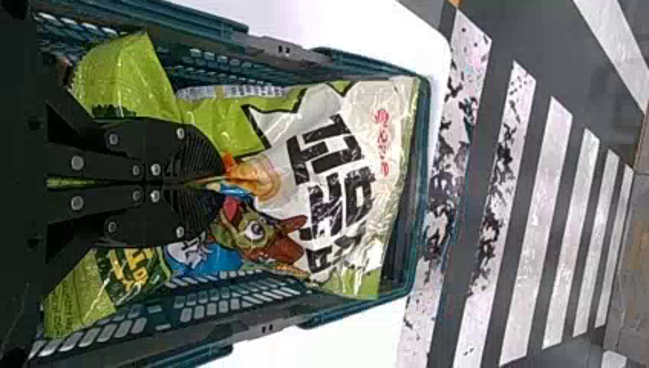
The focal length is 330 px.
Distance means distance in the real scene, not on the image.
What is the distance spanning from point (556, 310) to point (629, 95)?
2.947 meters

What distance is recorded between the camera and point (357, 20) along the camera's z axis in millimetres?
439

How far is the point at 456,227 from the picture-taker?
2076mm

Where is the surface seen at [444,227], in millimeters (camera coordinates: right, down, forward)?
(719, 271, 1987)

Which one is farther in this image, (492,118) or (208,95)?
(492,118)

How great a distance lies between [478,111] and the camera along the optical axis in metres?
2.087

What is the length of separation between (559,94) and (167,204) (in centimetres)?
346.5

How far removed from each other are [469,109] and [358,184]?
1998mm

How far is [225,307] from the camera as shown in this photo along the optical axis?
0.270m

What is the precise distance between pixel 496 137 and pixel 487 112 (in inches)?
8.37

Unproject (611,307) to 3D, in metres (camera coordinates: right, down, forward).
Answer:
(4.244, 1.850, 4.872)

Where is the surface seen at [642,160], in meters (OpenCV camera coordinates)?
(4.620, -0.324, 4.794)

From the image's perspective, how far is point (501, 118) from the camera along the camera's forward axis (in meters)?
2.268

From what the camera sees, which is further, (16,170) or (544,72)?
(544,72)

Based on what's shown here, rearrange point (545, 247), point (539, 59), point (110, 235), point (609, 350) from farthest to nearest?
point (609, 350)
point (545, 247)
point (539, 59)
point (110, 235)

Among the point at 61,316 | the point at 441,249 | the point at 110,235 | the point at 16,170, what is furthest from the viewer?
the point at 441,249

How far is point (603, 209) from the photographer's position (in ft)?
13.256

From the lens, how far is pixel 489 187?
2.272 m

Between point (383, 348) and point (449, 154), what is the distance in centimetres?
159.0

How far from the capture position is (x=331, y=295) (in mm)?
314

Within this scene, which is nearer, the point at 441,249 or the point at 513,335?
the point at 441,249

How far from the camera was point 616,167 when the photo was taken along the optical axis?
421.5 centimetres

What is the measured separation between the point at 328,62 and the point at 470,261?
2.265 m
